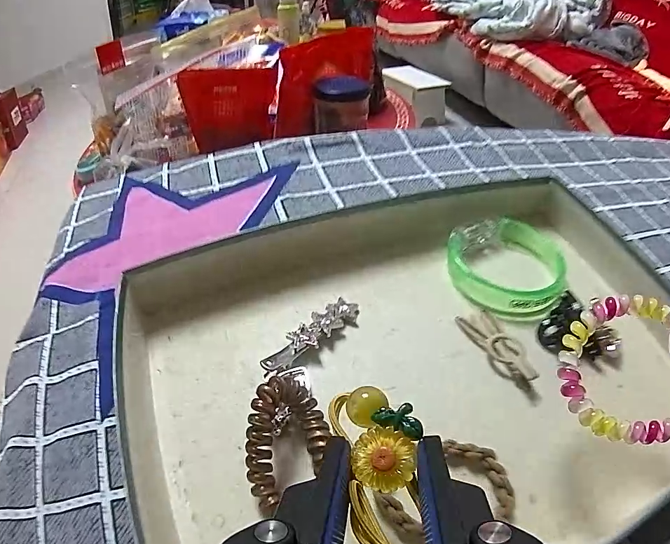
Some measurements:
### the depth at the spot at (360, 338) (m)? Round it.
I'd say 0.22 m.

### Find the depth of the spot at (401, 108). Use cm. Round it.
Depth: 96 cm.

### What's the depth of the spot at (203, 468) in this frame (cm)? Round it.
The camera is 17 cm from the spot at (203, 468).

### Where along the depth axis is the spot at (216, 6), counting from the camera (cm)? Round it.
The depth is 92 cm.

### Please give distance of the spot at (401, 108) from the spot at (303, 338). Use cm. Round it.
~87 cm

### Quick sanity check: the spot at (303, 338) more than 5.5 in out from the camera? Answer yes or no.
yes

